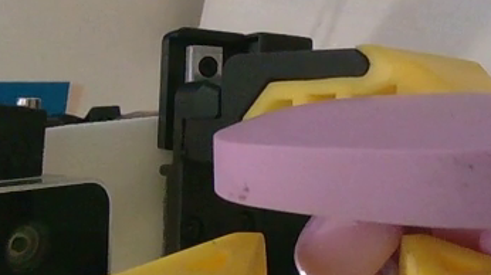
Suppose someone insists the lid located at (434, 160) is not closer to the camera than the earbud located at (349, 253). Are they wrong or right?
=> wrong
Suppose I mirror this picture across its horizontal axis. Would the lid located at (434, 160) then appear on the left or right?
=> right
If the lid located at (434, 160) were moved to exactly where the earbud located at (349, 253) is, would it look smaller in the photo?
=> yes
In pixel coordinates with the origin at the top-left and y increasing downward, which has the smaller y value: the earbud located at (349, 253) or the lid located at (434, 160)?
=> the lid
